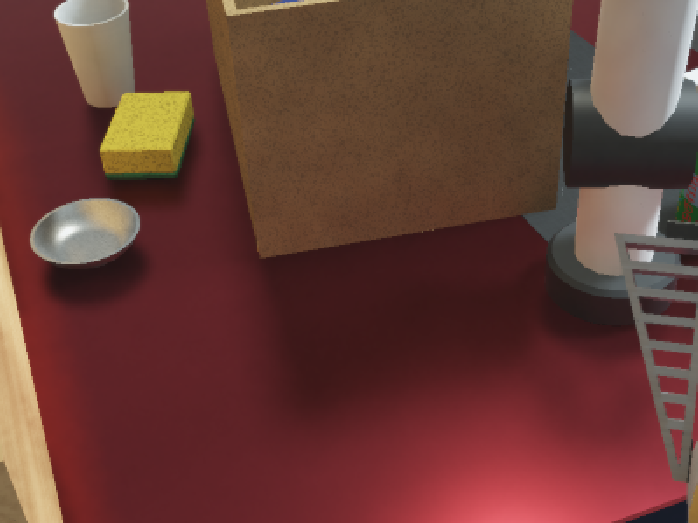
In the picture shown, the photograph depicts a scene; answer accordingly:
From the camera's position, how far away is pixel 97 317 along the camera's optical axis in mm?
862

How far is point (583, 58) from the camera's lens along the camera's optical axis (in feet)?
3.76

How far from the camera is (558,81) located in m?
0.86

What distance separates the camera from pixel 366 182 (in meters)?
0.88

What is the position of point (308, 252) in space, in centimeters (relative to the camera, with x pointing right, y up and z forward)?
(-3.4, 0.7, 91.2)

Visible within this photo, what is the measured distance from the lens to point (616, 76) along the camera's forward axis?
0.70 m

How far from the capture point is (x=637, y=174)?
2.443ft

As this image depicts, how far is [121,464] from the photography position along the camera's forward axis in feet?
2.42

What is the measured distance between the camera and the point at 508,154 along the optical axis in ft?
2.94

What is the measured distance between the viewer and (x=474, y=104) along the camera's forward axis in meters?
0.86

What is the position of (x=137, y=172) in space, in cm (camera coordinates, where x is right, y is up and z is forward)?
(-19.7, 8.3, 100.8)
